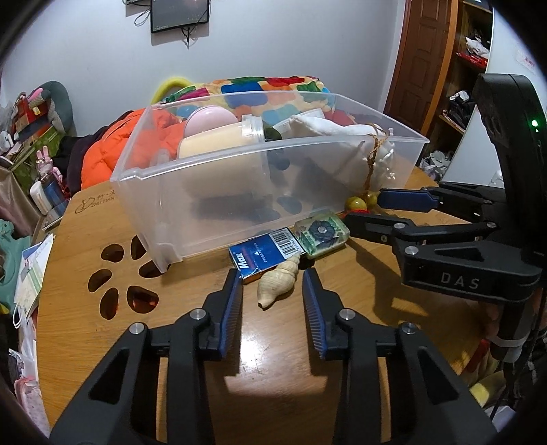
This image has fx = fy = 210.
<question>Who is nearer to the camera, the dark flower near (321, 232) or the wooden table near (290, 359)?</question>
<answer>the wooden table</answer>
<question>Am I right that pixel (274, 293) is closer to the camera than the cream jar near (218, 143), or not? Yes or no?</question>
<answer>yes</answer>
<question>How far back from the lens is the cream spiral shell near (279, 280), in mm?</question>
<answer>118 mm</answer>
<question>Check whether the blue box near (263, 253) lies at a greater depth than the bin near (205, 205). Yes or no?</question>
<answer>yes</answer>
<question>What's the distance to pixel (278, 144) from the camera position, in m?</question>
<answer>0.10 m</answer>
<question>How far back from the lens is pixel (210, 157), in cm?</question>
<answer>9 cm</answer>
